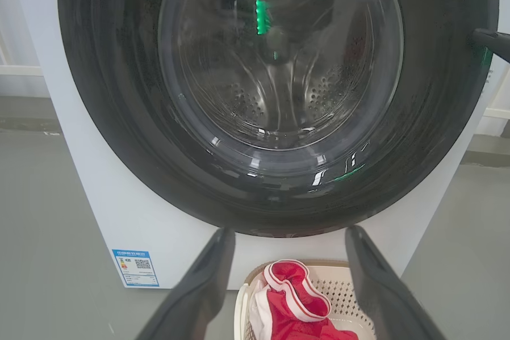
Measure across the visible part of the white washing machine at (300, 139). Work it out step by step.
Physical size ≈ 57.9 cm
Opposite edges: (66, 139), (469, 139)
Apparent size = 469 − 66 = 403 px
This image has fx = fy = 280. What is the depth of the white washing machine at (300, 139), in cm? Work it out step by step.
Depth = focal length × physical size ÷ apparent size = 280 × 57.9 ÷ 403 = 40.2 cm
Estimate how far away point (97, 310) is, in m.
0.55
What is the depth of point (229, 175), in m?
0.41
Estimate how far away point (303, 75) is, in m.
0.39
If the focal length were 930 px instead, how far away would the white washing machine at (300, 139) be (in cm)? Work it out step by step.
Depth = focal length × physical size ÷ apparent size = 930 × 57.9 ÷ 403 = 133.6 cm
